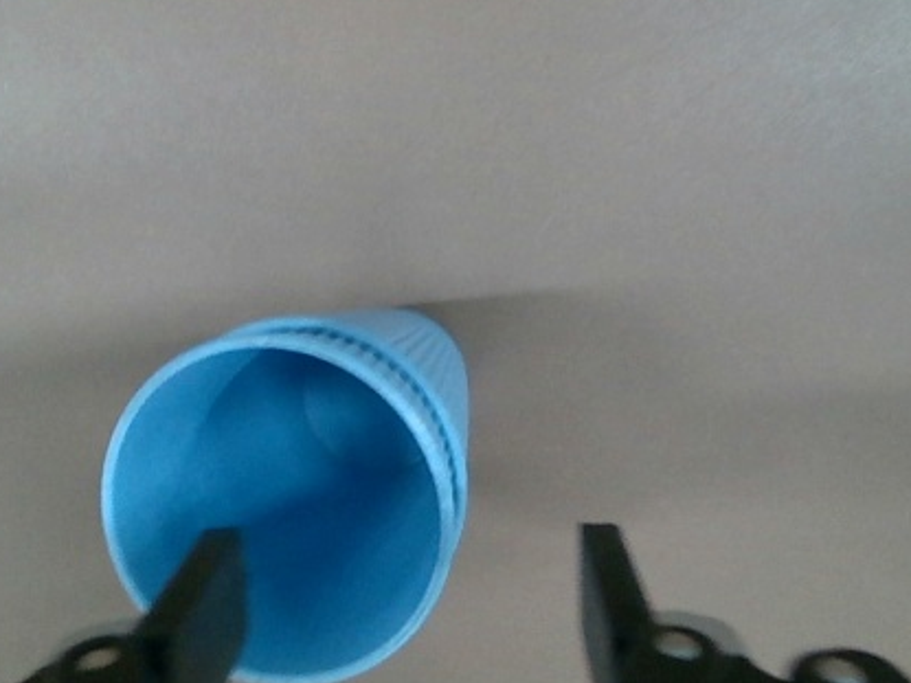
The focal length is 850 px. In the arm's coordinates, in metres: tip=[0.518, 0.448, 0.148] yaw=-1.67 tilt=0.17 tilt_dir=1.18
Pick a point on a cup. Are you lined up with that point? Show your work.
Cup: pixel (301, 433)
Where the gripper would land: (434, 513)
Gap right in the image ≈ -0.063 m
Gap up in the image ≈ -0.010 m, after correcting for the viewing angle (in raw pixels, the point is above the landing spot)
Image right, in the arm's axes = (cos(yaw), sin(yaw)) = (cos(-1.67), sin(-1.67)) = (-0.099, -0.995)
Image up, in the arm's axes = (-sin(yaw), cos(yaw)) = (0.995, -0.099)
Move = gap right · image right + gap up · image up = -0.063 · (-0.099, -0.995) + (-0.010) · (0.995, -0.099) = (-0.004, 0.064) m
Goal = tip + move = (0.518, 0.448) + (-0.004, 0.064) = (0.514, 0.512) m
Distance to move = √((-0.004)² + 0.064²) = 0.064 m
Lined up (within 0.02 m)? 0.064 ≥ 0.02, so no
